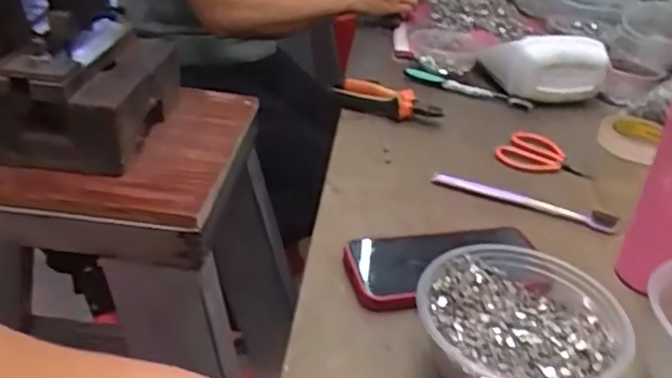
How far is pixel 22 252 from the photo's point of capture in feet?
2.229

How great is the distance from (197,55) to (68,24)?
52.0 cm

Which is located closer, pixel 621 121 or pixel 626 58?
pixel 621 121

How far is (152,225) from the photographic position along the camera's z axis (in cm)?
63.5

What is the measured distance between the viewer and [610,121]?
807 millimetres

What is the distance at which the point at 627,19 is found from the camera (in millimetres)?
1013

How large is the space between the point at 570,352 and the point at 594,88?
22.66 inches

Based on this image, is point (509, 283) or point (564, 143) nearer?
point (509, 283)

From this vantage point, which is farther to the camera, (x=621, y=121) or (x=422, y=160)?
(x=621, y=121)

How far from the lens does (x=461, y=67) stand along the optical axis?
91.6 cm

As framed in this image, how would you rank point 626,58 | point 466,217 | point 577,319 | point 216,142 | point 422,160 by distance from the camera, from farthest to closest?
point 626,58, point 216,142, point 422,160, point 466,217, point 577,319

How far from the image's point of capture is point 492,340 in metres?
0.396

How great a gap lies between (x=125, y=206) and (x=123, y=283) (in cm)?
10.2

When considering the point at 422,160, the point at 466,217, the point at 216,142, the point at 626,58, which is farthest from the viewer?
the point at 626,58

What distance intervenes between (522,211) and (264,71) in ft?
2.244

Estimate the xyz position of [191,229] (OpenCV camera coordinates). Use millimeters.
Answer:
(-139, 39, 631)

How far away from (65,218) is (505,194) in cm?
43.7

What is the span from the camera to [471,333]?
40.1 cm

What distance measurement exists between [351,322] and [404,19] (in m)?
0.802

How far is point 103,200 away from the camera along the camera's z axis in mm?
639

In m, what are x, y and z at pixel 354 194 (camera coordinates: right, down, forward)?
(0.020, 0.005, 0.636)

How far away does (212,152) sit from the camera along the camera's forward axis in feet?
2.440

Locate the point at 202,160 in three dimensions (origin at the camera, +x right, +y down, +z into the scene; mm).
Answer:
(-149, -32, 730)
